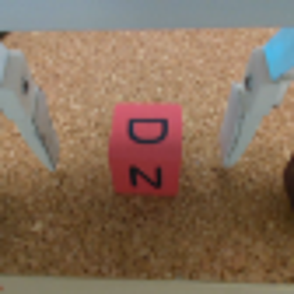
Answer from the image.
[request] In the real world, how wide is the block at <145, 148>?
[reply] 0.033 metres
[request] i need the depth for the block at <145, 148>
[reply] 0.174 metres
